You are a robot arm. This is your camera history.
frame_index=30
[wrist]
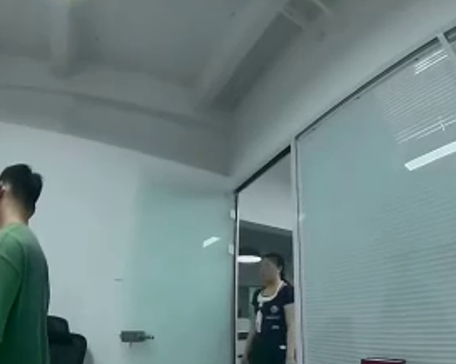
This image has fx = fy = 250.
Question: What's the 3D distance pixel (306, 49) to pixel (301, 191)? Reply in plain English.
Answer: Looks like 1.37 meters.

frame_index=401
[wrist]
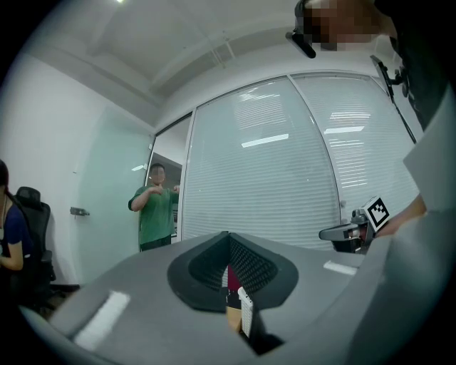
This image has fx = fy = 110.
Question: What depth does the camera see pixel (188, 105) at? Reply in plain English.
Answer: Maybe 1.31 meters.

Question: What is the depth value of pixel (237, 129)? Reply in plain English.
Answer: Maybe 0.85 meters.

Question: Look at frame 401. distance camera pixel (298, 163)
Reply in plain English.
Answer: It's roughly 0.60 meters from the lens.

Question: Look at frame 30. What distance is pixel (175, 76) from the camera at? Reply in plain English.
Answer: Pixel (175, 76) sits about 2.98 meters away.

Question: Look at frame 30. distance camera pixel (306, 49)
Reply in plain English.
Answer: Somewhere near 2.15 meters.

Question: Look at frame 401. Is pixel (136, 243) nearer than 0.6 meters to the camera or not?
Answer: no

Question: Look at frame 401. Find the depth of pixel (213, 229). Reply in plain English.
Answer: 0.73 meters or so.

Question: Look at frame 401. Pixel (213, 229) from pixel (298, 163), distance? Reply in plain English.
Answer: ~0.73 meters

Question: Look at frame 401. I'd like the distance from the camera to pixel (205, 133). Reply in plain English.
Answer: Somewhere near 1.00 meters.

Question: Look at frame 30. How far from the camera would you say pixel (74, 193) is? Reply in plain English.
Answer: It's 2.07 meters away.

